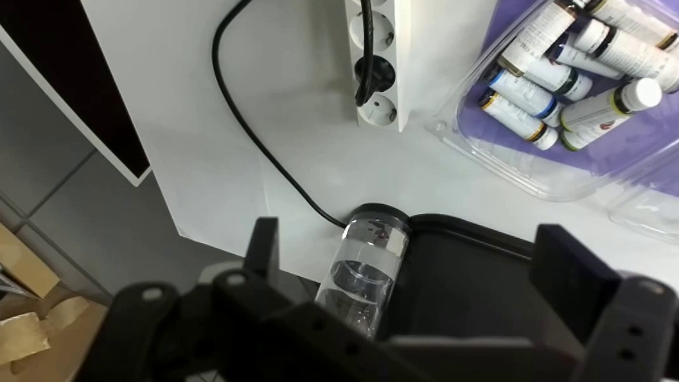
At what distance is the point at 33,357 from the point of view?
1192mm

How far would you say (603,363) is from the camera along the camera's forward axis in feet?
0.276

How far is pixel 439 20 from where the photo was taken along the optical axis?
423 mm

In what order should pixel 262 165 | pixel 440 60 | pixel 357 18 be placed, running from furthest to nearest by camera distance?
pixel 262 165, pixel 440 60, pixel 357 18

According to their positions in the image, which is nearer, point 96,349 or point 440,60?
point 96,349

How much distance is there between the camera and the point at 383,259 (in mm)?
604

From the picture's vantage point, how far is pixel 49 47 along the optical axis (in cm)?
106.1

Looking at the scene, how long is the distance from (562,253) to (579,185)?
0.404 metres

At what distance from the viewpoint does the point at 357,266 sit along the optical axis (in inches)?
23.80

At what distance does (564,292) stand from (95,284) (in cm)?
145.9

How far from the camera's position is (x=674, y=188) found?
46.9cm

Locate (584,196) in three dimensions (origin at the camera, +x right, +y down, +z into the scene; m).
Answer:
(0.259, 0.005, 0.513)

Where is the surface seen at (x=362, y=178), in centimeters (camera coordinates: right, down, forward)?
(3.0, -1.7, 62.0)

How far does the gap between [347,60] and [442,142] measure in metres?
0.139

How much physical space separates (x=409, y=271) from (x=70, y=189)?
108.2 centimetres

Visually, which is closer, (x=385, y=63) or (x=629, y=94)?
(x=629, y=94)

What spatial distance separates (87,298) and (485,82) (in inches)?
50.49

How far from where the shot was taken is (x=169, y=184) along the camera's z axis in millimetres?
811

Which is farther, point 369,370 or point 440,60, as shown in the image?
point 440,60

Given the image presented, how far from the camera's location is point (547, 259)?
153 millimetres

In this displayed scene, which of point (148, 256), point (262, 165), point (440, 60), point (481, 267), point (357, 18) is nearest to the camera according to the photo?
point (357, 18)

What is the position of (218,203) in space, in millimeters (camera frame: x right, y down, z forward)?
(-207, 21, 799)

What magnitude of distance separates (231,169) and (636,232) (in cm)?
52.5
